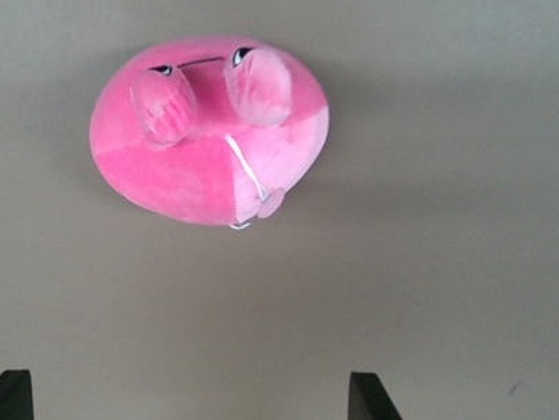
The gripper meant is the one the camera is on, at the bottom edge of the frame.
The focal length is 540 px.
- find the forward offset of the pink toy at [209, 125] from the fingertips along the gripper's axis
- 20.5 cm from the fingertips.
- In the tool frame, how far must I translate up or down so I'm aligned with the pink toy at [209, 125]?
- It's 9.5 cm up.
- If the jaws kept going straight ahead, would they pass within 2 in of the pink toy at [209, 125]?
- No
